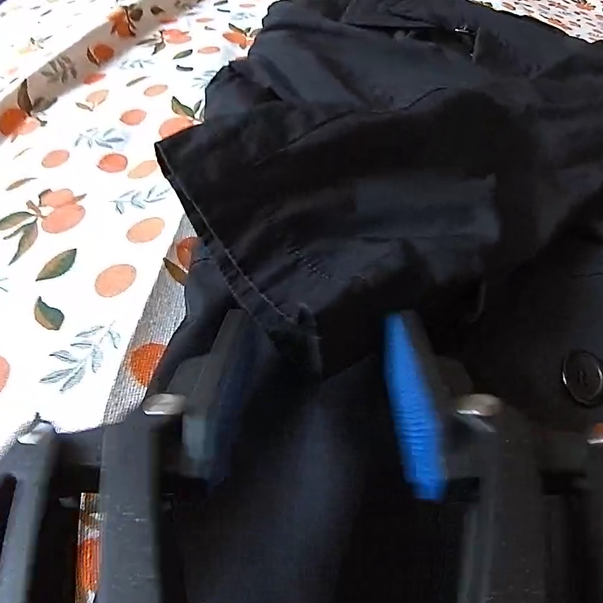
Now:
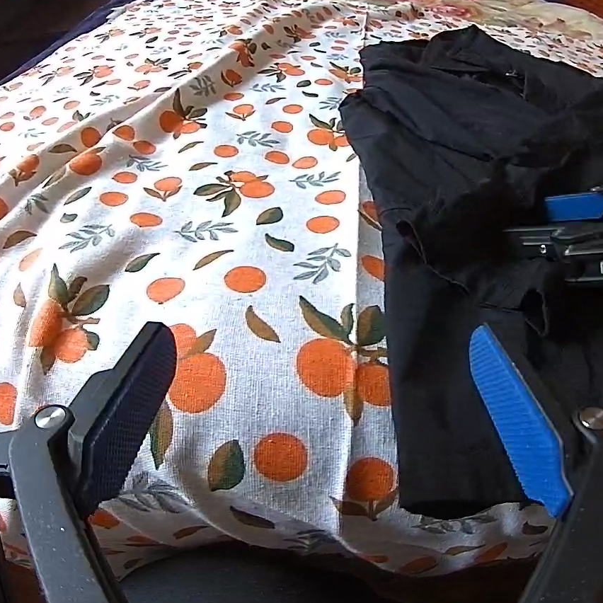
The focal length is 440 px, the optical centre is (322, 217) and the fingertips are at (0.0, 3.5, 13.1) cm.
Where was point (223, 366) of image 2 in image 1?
out of view
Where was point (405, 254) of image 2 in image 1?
[198, 337]
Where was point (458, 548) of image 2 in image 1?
out of view
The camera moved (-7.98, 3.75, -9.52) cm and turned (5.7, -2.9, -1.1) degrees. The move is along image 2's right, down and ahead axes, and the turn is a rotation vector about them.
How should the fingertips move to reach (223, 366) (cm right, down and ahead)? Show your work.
Same point in image 1: out of view, so can't triangulate
Depth by eye ~ 17.1 cm
Right of the camera ~ -4.1 cm
Down from the camera ~ 6.2 cm
Offset = (right, down, depth) - fingertips = (-4.1, 6.2, 17.1) - (0.0, 3.5, 13.1) = (-4.1, 2.7, 4.0) cm
Would the fingertips close on that exact spot? no
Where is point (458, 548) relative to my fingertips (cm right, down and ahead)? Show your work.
Same point in image 1: out of view, so can't triangulate
Depth by eye ~ 15.9 cm
Right of the camera ~ 6.6 cm
Down from the camera ~ 15.9 cm
Offset = (right, down, depth) - fingertips = (6.6, 15.9, 15.9) - (0.0, 3.5, 13.1) = (6.6, 12.4, 2.8) cm
Would the fingertips close on that exact spot? no
